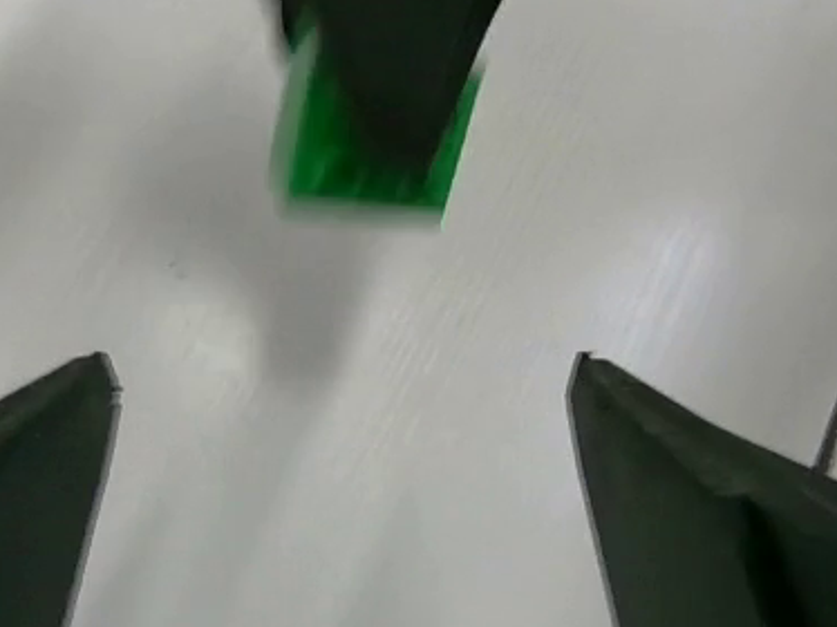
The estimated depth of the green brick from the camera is 6 inches.
